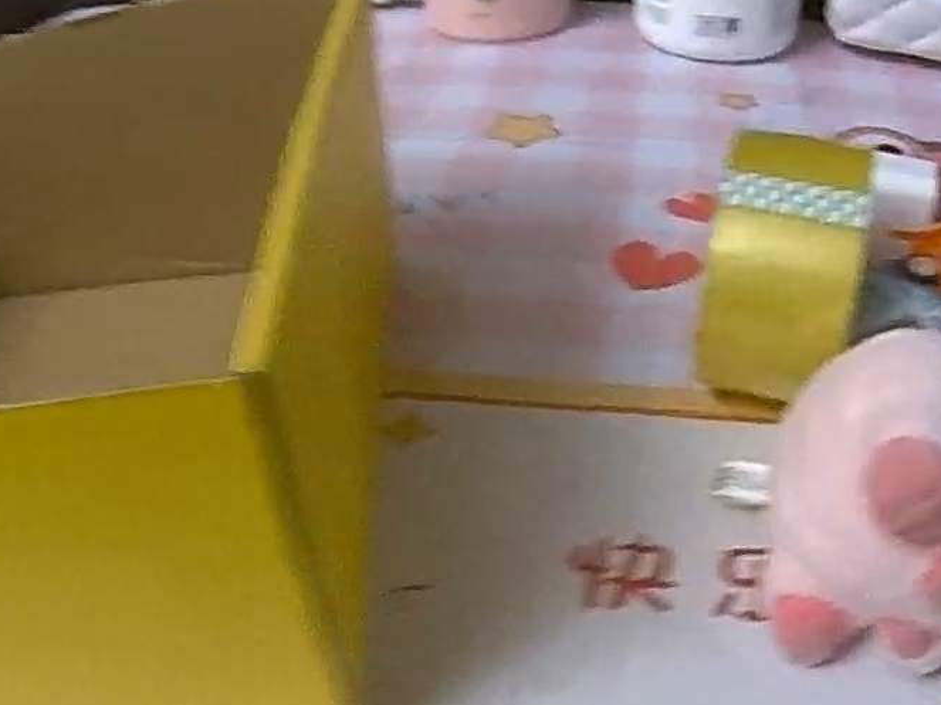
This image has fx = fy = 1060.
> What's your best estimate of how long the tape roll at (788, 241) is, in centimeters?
Approximately 8.1 centimeters.
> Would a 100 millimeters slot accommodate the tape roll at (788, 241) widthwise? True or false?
True
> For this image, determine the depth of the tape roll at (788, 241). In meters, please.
Roughly 0.288 meters.
